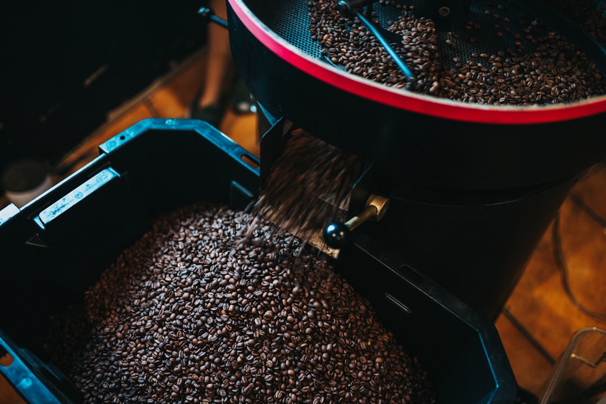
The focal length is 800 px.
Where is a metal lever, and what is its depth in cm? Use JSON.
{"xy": [346, 228], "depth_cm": 114.9}
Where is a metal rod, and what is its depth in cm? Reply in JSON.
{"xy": [388, 47], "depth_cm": 112.9}
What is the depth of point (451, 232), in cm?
127.8
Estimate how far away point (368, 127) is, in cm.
110.0
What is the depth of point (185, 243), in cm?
153.7
